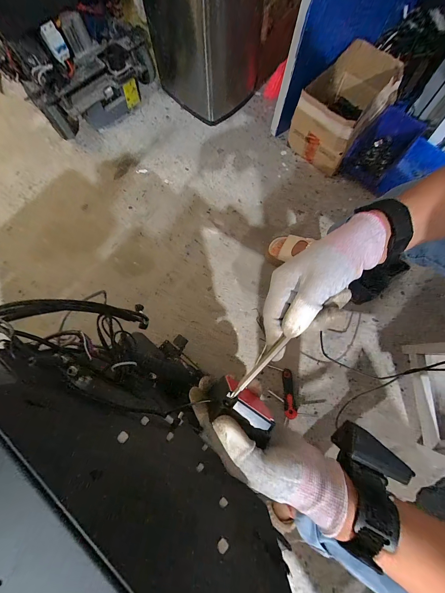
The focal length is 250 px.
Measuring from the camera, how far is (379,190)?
2.956 feet

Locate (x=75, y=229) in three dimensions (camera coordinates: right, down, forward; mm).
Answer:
(-502, -229, 866)

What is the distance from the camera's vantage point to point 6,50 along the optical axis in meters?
0.727

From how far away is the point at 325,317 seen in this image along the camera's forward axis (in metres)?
0.223

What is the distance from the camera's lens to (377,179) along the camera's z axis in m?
0.878

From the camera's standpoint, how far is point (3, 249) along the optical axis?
0.839 meters

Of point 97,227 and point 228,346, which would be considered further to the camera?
point 97,227

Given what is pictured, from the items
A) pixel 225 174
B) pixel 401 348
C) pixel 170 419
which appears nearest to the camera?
pixel 170 419

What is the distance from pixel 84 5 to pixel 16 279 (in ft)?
2.742

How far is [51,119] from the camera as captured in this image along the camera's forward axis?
0.842 metres

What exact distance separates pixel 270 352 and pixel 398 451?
0.721 m

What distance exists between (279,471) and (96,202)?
956 mm

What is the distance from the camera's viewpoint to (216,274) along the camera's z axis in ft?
2.647

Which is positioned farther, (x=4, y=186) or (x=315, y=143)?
(x=4, y=186)

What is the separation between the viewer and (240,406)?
0.742 ft

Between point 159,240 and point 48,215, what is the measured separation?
0.410 m

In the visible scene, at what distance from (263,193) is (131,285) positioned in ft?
1.774

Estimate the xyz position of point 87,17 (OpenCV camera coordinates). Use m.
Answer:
(-0.407, -0.841, 0.763)

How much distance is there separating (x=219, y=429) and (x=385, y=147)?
3.431 feet

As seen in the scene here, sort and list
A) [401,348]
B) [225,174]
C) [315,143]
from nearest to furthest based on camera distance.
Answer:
1. [401,348]
2. [315,143]
3. [225,174]

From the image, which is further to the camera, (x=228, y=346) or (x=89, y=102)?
(x=89, y=102)

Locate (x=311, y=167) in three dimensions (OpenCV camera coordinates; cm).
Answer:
(31.4, -45.4, 89.0)

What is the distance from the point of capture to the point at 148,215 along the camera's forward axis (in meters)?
0.867
